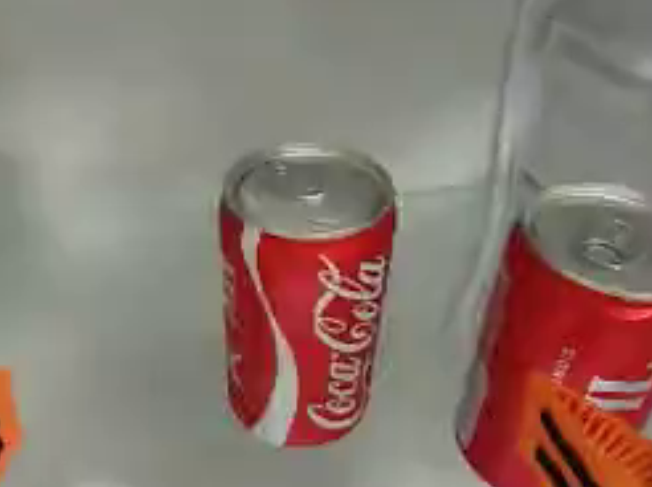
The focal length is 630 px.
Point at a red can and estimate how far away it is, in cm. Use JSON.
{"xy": [306, 300], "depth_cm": 20.3}
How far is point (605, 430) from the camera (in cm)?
14.5
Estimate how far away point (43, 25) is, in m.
0.320
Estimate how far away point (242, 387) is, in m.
0.239
